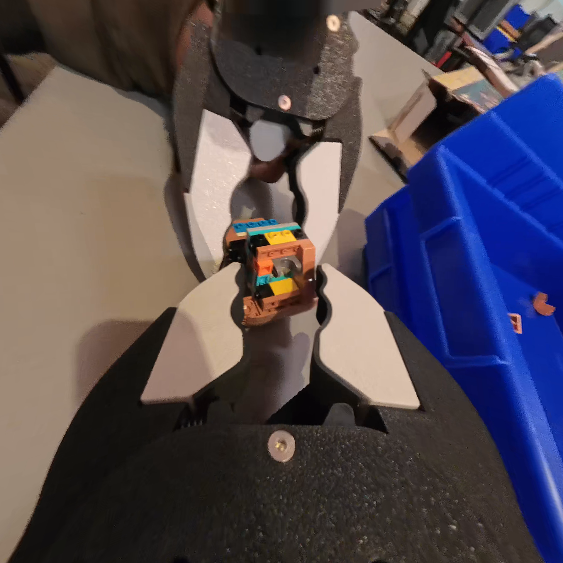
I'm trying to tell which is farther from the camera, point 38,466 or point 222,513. point 38,466
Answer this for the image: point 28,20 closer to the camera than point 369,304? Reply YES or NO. NO
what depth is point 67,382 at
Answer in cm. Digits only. 12.0
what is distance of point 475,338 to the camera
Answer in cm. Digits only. 10.8
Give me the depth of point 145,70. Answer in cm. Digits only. 19.2
